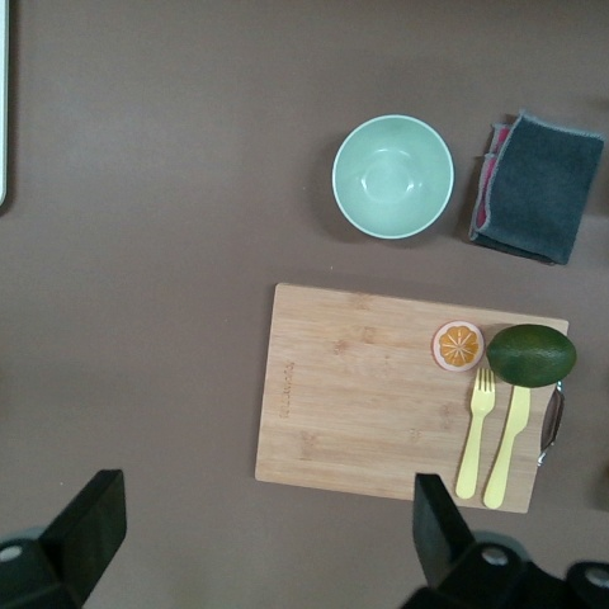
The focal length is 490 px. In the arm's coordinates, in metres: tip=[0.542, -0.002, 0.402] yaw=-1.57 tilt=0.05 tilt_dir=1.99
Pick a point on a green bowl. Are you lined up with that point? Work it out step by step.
Green bowl: at (392, 174)
Going straight down, the gripper lands at: (308, 312)
Offset right in the picture ≈ 0.092 m
Offset up in the picture ≈ 0.149 m
Picture right, in the arm's axes = (cos(yaw), sin(yaw)) = (cos(-1.57), sin(-1.57)) = (0.001, -1.000)
Picture up, in the arm's axes = (-sin(yaw), cos(yaw)) = (1.000, 0.001)
Move = offset right × picture right + offset up × picture up = 0.092 × (0.001, -1.000) + 0.149 × (1.000, 0.001) = (0.149, -0.092) m
Target = tip + move = (0.542, -0.002) + (0.149, -0.092) = (0.691, -0.094) m
Distance to move = √(0.149² + (-0.092)²) = 0.175 m
Lined up (within 0.02 m)? 0.175 ≥ 0.02, so no
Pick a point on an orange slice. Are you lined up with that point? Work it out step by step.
Orange slice: at (459, 339)
Going straight down, the gripper lands at: (308, 312)
Offset right in the picture ≈ 0.168 m
Offset up in the picture ≈ -0.031 m
Picture right, in the arm's axes = (cos(yaw), sin(yaw)) = (cos(-1.57), sin(-1.57)) = (0.001, -1.000)
Picture up, in the arm's axes = (-sin(yaw), cos(yaw)) = (1.000, 0.001)
Move = offset right × picture right + offset up × picture up = 0.168 × (0.001, -1.000) + (-0.031) × (1.000, 0.001) = (-0.031, -0.168) m
Target = tip + move = (0.542, -0.002) + (-0.031, -0.168) = (0.511, -0.170) m
Distance to move = √((-0.031)² + (-0.168)²) = 0.171 m
Lined up (within 0.02 m)? 0.171 ≥ 0.02, so no
